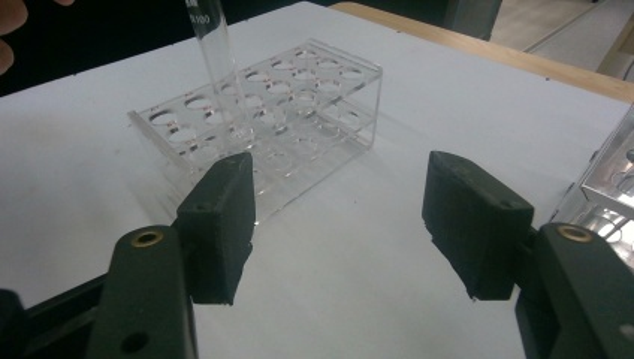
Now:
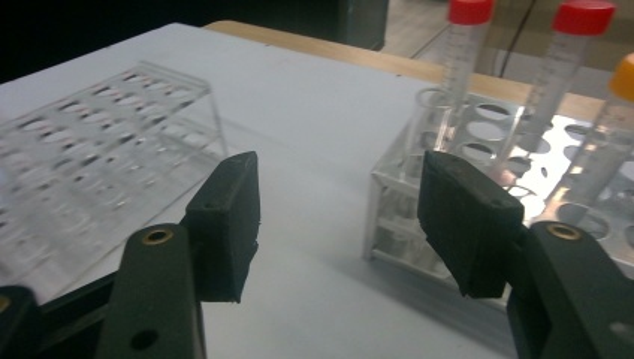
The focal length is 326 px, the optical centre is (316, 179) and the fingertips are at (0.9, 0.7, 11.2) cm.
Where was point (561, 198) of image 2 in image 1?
out of view
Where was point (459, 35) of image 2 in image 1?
out of view
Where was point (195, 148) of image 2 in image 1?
[350, 130]
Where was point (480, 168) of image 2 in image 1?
out of view
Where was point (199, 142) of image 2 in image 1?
[354, 125]
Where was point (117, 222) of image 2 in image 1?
[283, 188]
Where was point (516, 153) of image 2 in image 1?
out of view
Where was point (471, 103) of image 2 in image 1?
out of view
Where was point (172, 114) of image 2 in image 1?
[347, 95]
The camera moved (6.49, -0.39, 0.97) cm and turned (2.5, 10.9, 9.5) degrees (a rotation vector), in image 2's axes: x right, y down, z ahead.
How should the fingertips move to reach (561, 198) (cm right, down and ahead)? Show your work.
Match in image 1: out of view, so can't triangulate
Estimated depth ~ 14.1 cm
Right of the camera = (x - centre x) * depth / focal length = (561 - 316) * 14.1 / 326 = 10.6 cm
Down from the camera = (y - centre y) * depth / focal length = (198 - 179) * 14.1 / 326 = 0.8 cm
Offset = (right, down, depth) - fingertips = (10.6, 0.8, 14.1) - (0.9, 0.7, 11.2) = (9.7, 0.1, 2.9) cm
Would the fingertips close on that exact spot? no
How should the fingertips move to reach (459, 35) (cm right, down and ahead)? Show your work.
Match in image 1: out of view, so can't triangulate
Estimated depth ~ 17.1 cm
Right of the camera = (x - centre x) * depth / focal length = (459 - 316) * 17.1 / 326 = 7.5 cm
Down from the camera = (y - centre y) * depth / focal length = (35 - 179) * 17.1 / 326 = -7.6 cm
Offset = (right, down, depth) - fingertips = (7.5, -7.6, 17.1) - (0.9, 0.7, 11.2) = (6.6, -8.3, 5.9) cm
Would the fingertips close on that exact spot? no
